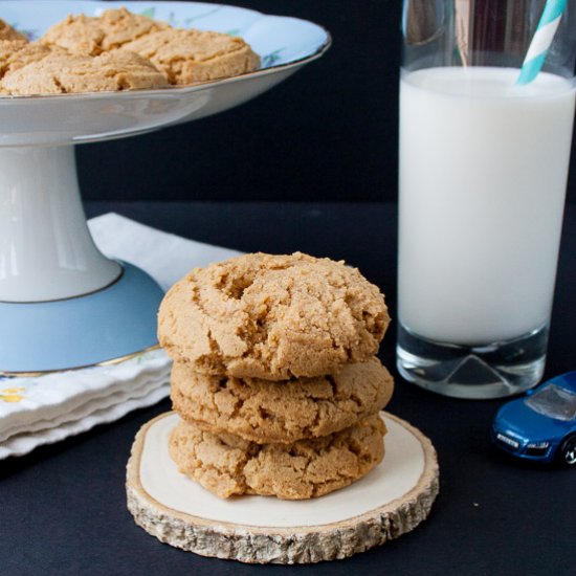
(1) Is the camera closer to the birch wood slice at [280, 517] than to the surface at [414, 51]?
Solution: yes
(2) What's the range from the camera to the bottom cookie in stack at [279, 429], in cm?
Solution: 60.8 centimetres
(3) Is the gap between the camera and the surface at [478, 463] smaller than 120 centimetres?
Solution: yes
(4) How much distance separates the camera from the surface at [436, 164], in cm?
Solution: 69.3 centimetres
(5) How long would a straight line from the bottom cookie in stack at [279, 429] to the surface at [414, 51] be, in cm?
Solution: 18.0 centimetres
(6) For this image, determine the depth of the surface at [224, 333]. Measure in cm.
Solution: 59.6 centimetres
